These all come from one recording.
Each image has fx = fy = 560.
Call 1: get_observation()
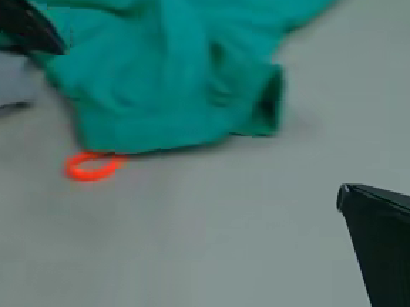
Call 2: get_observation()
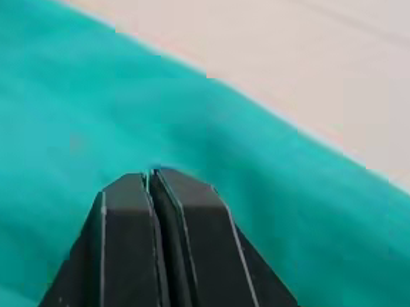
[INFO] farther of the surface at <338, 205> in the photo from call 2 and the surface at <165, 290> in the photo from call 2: surface at <338, 205> in the photo from call 2
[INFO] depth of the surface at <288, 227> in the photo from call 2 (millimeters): 118
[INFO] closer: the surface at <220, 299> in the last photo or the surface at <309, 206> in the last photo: surface at <220, 299> in the last photo
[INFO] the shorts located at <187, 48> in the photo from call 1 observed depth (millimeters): 408
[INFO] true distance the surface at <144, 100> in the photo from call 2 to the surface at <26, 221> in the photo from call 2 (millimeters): 55
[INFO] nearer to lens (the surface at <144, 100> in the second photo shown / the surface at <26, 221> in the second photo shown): surface at <26, 221> in the second photo shown
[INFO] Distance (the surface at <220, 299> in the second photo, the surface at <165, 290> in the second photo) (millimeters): 6
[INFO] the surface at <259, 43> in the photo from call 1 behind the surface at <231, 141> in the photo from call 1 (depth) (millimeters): 106
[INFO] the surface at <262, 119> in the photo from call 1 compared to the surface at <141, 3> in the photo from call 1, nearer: surface at <262, 119> in the photo from call 1
